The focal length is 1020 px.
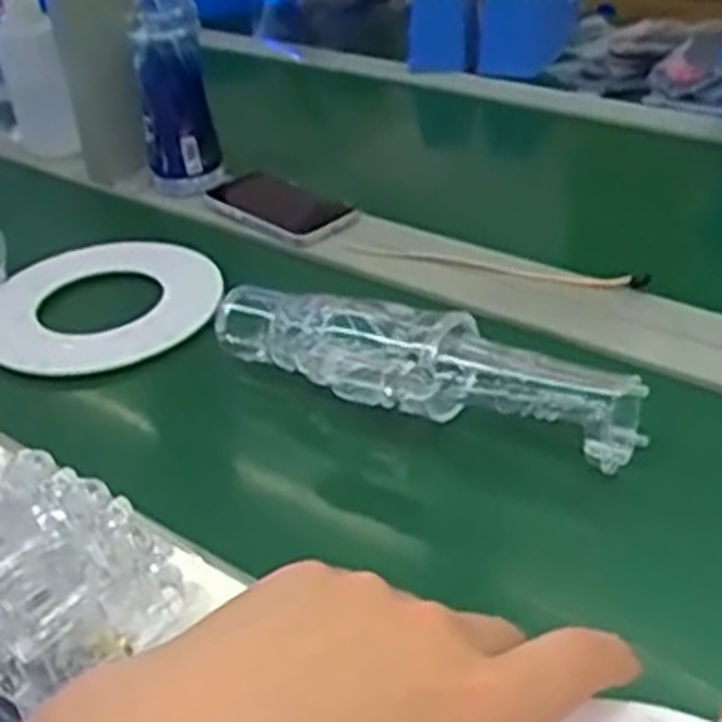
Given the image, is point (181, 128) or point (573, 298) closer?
point (573, 298)

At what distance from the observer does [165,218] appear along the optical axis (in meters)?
1.025

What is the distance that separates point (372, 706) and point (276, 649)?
0.094 ft

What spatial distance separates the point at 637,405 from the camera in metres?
0.629

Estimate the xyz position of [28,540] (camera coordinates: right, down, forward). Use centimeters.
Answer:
(-15.4, 8.3, 47.6)

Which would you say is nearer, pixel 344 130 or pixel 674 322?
pixel 674 322

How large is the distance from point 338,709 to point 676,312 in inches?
21.75

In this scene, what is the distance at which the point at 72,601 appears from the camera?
1.472ft

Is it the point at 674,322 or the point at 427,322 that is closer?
the point at 427,322

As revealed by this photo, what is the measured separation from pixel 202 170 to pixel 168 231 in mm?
70

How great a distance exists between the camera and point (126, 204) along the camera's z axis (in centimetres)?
103.9

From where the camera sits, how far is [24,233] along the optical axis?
111.6 centimetres

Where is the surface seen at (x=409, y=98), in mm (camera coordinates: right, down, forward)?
(61, -335, 1304)

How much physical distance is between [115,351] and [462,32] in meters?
0.693

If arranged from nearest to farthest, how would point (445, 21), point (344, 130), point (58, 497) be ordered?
point (58, 497)
point (445, 21)
point (344, 130)

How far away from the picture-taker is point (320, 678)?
0.257 meters

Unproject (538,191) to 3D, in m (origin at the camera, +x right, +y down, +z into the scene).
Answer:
(0.248, -0.238, 1.428)

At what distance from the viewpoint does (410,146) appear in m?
1.384

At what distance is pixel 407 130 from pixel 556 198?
0.238 m

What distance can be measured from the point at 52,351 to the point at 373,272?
25.7 cm

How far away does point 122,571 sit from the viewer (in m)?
0.493

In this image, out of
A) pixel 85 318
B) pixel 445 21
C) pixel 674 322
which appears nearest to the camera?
pixel 674 322

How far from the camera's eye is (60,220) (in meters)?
1.098
